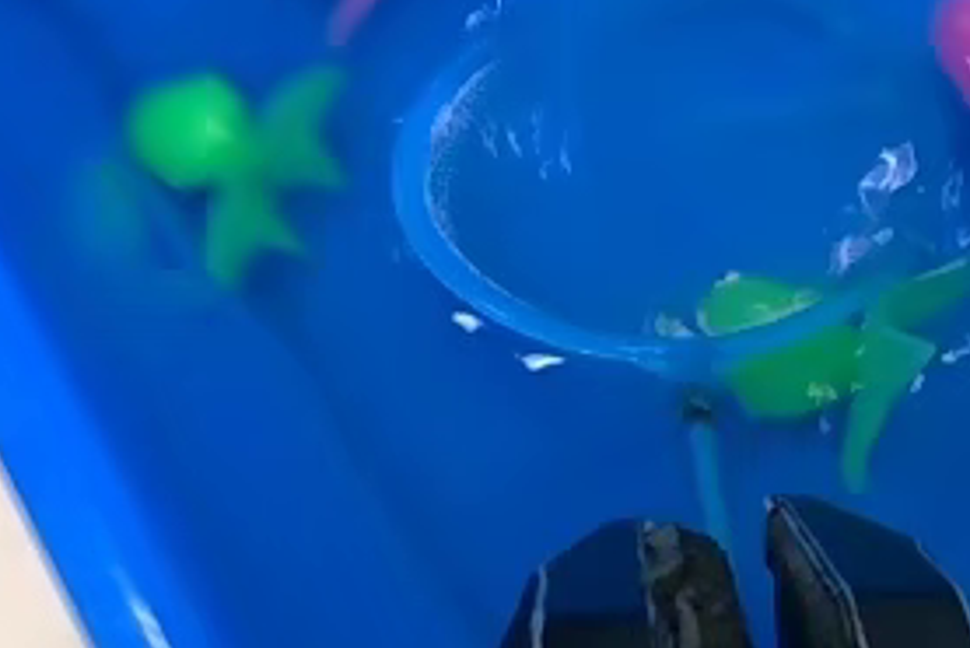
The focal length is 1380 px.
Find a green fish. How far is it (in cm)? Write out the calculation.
Position in the image: (201, 138)
Edge pixels: (165, 184), (339, 172)
Size in pixels = sqrt((339 - 165)**2 + (184 - 172)**2) = 174 px
Real size ~ 2.3 cm
Distance from the camera = focal length * real size / size in pixels = 1380 * 2.3 / 174 = 18.2 cm
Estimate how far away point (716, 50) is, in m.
0.172
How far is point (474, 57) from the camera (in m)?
0.181
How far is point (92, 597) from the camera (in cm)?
11.4
